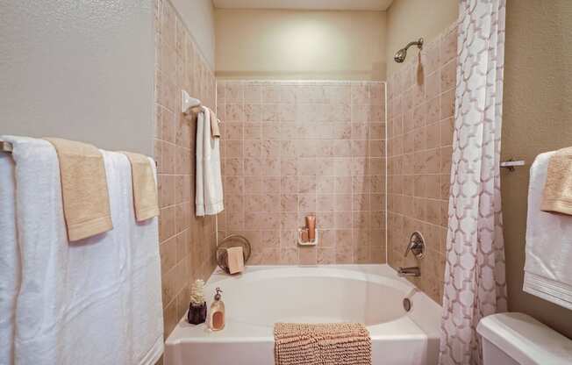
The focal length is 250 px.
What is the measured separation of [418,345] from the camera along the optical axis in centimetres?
119

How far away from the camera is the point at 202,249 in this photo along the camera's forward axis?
178cm

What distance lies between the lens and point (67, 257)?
53 centimetres

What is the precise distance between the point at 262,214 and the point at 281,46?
1497 millimetres

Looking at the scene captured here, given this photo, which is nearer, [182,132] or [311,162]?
[182,132]

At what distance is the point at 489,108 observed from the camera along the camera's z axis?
101 cm

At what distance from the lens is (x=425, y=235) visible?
1.58 meters

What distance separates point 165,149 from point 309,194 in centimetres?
128

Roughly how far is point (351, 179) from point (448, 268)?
1.15 metres

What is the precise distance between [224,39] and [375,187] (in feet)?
6.15

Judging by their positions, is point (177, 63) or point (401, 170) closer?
point (177, 63)

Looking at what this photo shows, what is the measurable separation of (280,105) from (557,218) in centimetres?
185

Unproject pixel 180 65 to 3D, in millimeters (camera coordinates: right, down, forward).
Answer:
(-593, -657, 1379)

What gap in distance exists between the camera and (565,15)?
840 millimetres

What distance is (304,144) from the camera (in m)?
2.17

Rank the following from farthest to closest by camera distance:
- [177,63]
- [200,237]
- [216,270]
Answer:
[216,270], [200,237], [177,63]

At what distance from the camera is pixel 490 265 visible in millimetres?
1019

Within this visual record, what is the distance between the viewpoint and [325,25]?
7.13 ft

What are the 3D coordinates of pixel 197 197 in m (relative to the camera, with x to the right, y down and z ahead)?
(-0.56, 0.10, 1.56)

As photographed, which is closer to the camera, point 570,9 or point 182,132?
point 570,9

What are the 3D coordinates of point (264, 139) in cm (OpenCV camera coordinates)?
(-19, -37, 216)

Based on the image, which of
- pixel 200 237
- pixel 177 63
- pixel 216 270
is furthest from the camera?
pixel 216 270

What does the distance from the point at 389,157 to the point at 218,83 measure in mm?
1630
